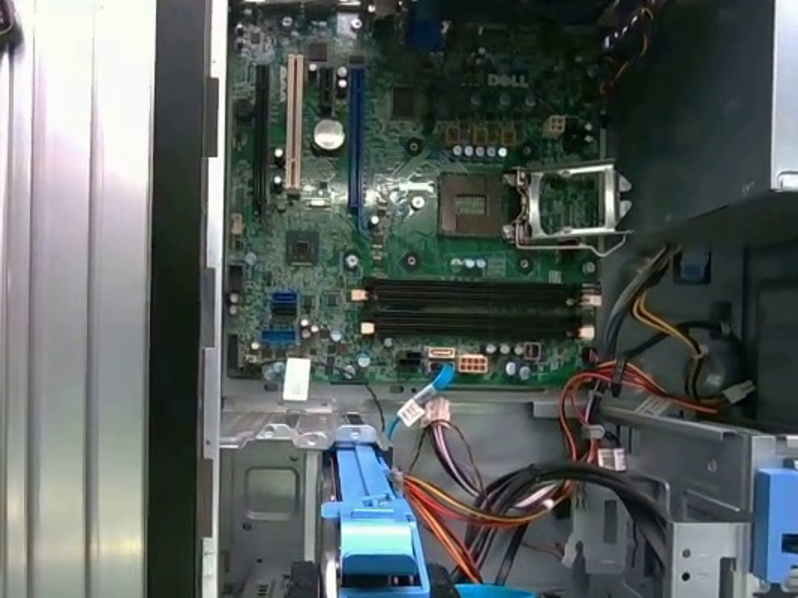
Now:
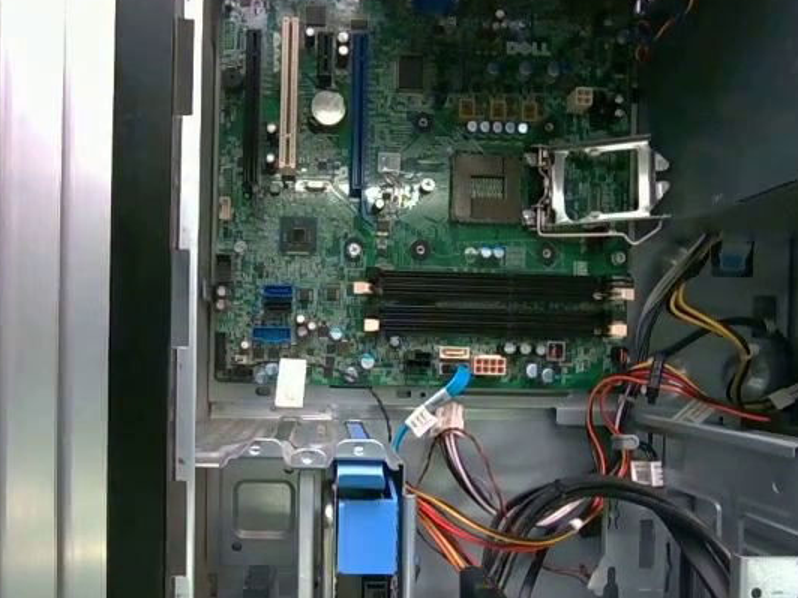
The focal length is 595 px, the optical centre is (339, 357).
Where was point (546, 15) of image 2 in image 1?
[524, 51]
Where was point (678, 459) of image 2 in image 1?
[639, 446]
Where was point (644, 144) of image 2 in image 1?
[610, 167]
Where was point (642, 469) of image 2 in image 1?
[608, 456]
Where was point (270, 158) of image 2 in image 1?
[277, 179]
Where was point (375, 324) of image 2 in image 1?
[371, 327]
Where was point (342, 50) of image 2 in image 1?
[342, 83]
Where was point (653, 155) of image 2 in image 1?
[617, 177]
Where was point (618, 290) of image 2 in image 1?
[587, 296]
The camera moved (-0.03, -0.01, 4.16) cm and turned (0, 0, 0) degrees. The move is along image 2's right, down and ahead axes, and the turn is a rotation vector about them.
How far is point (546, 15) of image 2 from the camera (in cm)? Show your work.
In image 1: (524, 51)
Lens distortion: small
Corrected for the turn = (524, 51) rotated by (0, 0, 0) degrees = (524, 51)
Disparity in y = 51 − 15 = 36 px
Pixels from centre = 51 − 357 = -306 px
Depth = (focal length × move down − pixels from centre × move ahead) ÷ disparity = (595 × (-0.01) − (-306) × 4.16) ÷ 36 = (-5.95 − (-1272.96)) ÷ 36 = 1267.01 ÷ 36 = 35.2 cm
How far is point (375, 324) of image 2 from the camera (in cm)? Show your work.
In image 1: (371, 327)
Lens distortion: small
Corrected for the turn = (371, 327) rotated by (0, 0, 0) degrees = (371, 327)
Disparity in x = 371 − 375 = -4 px, too small to triangulate
Depth by eye ≈ 32.6 cm
